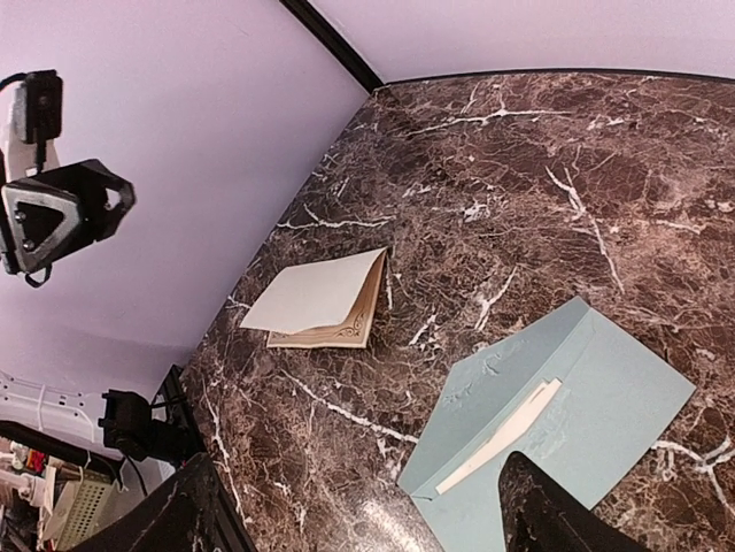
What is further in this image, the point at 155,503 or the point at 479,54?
the point at 479,54

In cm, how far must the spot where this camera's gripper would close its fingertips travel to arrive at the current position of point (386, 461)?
27.1

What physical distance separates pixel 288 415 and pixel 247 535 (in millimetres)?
161

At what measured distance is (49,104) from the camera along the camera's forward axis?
0.703ft

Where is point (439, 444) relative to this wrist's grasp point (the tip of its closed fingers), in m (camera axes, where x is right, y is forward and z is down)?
(0.066, 0.201, 0.083)

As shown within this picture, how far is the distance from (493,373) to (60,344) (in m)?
0.707

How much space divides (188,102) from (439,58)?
0.444m

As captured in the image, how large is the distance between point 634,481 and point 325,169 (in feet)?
2.135

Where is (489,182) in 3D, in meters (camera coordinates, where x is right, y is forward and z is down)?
(0.151, 0.421, -0.107)

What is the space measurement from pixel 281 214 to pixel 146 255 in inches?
10.89

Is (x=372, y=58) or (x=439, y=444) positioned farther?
(x=372, y=58)

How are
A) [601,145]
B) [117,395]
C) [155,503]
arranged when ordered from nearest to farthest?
1. [155,503]
2. [601,145]
3. [117,395]

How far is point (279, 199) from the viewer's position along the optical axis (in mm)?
755

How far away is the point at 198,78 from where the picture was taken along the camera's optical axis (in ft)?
1.971

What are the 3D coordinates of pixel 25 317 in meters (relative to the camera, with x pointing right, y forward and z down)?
(-0.584, 0.522, 0.072)

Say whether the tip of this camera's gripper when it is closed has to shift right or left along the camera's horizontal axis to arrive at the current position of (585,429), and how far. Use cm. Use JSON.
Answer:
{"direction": "right", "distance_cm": 16.5}

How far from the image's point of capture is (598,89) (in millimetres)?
371

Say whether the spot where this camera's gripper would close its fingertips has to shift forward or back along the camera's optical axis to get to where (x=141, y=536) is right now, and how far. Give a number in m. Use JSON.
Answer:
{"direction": "back", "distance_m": 0.038}

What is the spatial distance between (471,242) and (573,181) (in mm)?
126

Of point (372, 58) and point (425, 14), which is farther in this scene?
point (372, 58)

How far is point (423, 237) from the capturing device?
448 millimetres

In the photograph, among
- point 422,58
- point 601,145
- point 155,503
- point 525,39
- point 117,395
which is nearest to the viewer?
point 155,503

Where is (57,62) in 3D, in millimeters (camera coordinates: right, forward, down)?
(-491, 450, -351)

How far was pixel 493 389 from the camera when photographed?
0.944ft

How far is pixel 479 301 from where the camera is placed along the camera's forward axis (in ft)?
1.176

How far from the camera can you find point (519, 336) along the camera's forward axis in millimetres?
283

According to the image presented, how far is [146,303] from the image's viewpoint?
65.7 centimetres
